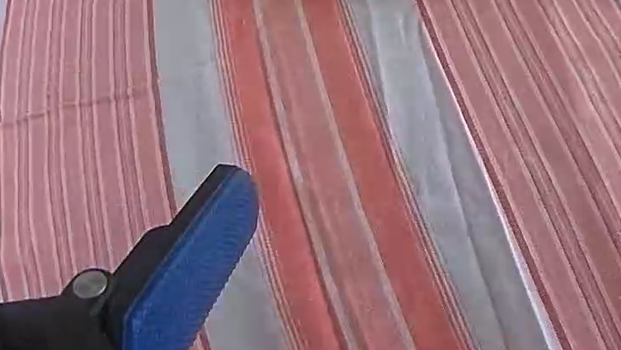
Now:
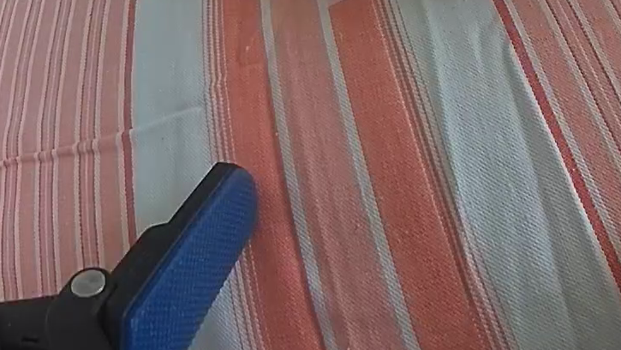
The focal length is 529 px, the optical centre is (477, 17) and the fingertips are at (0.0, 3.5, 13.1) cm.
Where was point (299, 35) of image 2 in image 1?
[280, 16]
